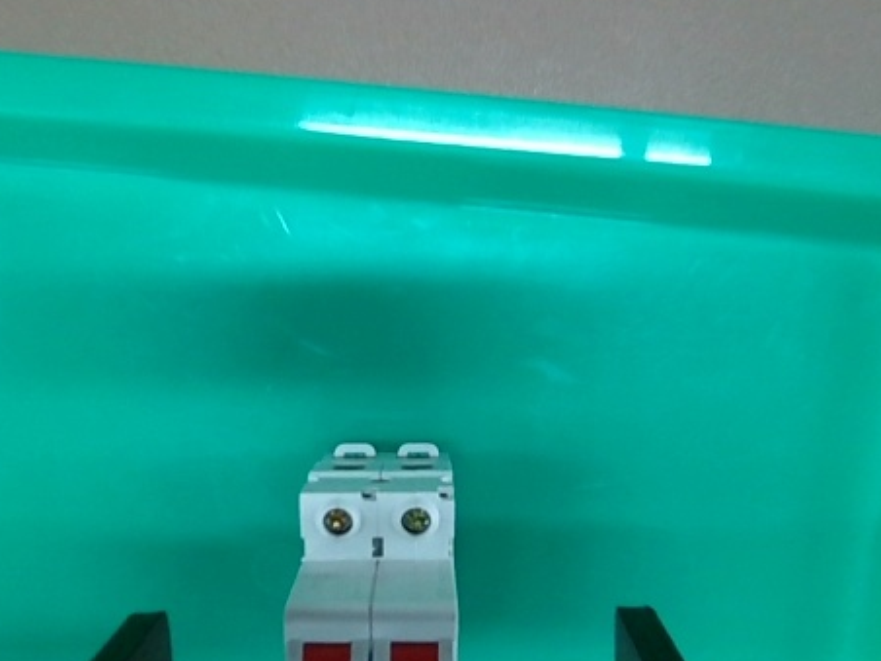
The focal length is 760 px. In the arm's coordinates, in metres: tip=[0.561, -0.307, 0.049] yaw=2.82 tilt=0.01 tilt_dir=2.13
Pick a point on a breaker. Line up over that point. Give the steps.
Breaker: pixel (375, 626)
Going straight down, the gripper lands at: (393, 622)
Gap right in the picture ~ -0.003 m
Gap up in the picture ~ 0.004 m
Picture right, in the arm's axes = (cos(yaw), sin(yaw)) = (cos(2.82), sin(2.82)) = (-0.949, 0.316)
Picture up, in the arm's axes = (-sin(yaw), cos(yaw)) = (-0.316, -0.949)
Move = gap right * picture right + gap up * picture up = -0.003 * (-0.949, 0.316) + 0.004 * (-0.316, -0.949) = (0.002, -0.005) m
New position = tip + move = (0.561, -0.307) + (0.002, -0.005) = (0.563, -0.312) m
Length of the move = sqrt(0.002**2 + (-0.005)**2) = 0.005 m
Already lined up (within 0.02 m)? 0.005 < 0.02, so yes
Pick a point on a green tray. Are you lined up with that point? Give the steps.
Green tray: pixel (831, 465)
Going straight down, the gripper lands at: (393, 622)
Gap right in the picture ~ 0.125 m
Gap up in the picture ~ 0.018 m
Picture right, in the arm's axes = (cos(yaw), sin(yaw)) = (cos(2.82), sin(2.82)) = (-0.949, 0.316)
Picture up, in the arm's axes = (-sin(yaw), cos(yaw)) = (-0.316, -0.949)
Move = gap right * picture right + gap up * picture up = 0.125 * (-0.949, 0.316) + 0.018 * (-0.316, -0.949) = (-0.124, 0.022) m
New position = tip + move = (0.561, -0.307) + (-0.124, 0.022) = (0.437, -0.285) m
Length of the move = sqrt((-0.124)**2 + 0.022**2) = 0.126 m
Lined up (within 0.02 m)? 0.126 >= 0.02, so no
